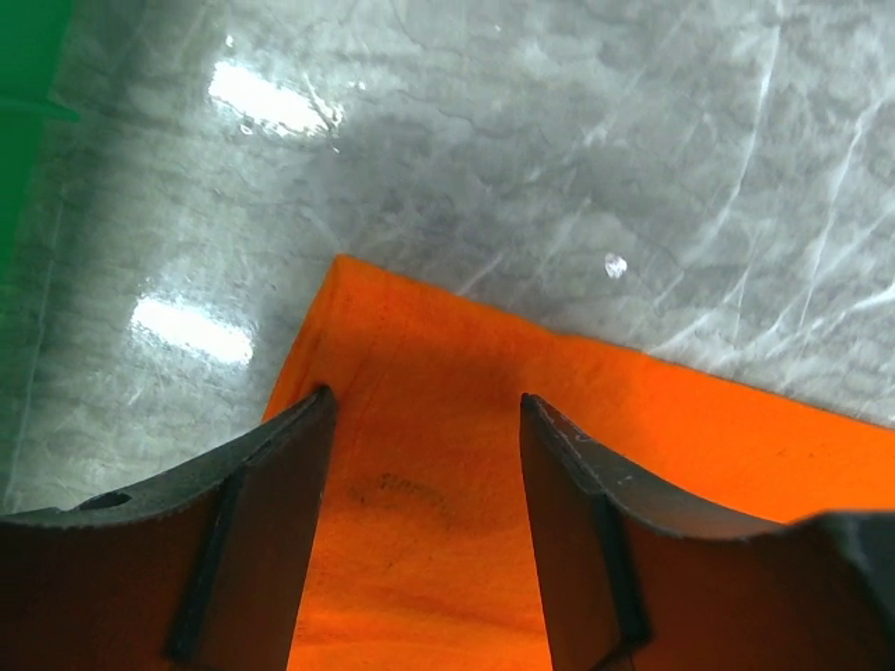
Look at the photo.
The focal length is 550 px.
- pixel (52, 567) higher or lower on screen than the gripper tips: lower
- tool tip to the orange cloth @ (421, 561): 0.056 m
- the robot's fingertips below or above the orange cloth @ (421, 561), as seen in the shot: above
